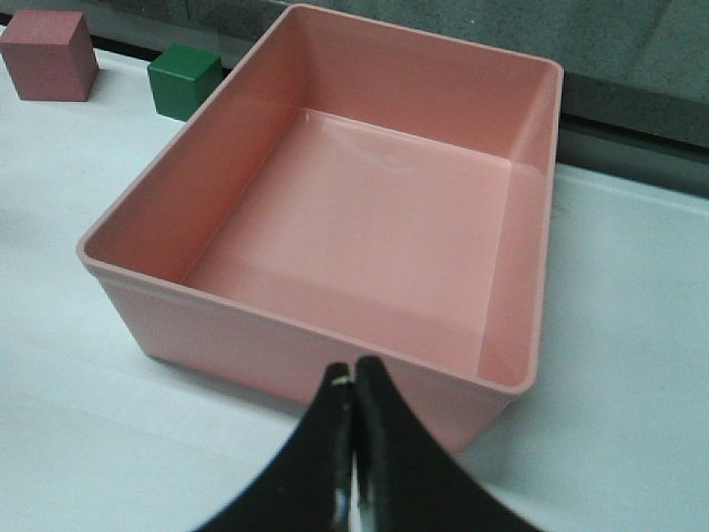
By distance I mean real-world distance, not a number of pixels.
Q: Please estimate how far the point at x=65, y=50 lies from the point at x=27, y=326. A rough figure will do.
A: Roughly 26cm
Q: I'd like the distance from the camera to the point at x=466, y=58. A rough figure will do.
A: Roughly 47cm
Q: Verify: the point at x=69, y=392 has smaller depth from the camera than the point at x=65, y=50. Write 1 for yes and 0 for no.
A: 1
